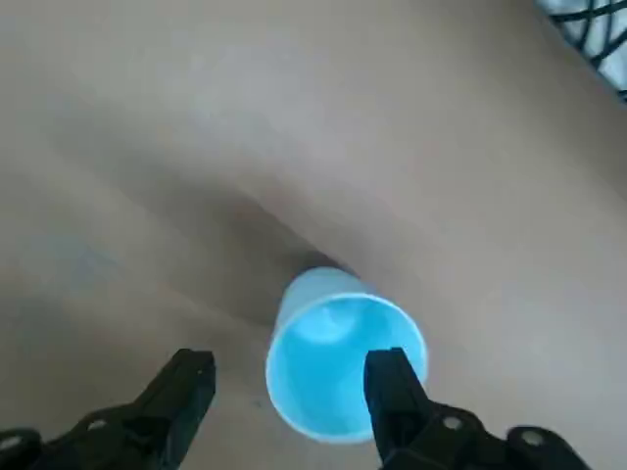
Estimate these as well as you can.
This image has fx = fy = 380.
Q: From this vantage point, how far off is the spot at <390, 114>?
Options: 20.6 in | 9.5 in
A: 9.5 in
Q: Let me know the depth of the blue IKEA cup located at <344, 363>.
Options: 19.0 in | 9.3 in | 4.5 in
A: 9.3 in
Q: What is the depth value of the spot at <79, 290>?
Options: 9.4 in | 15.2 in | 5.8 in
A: 9.4 in
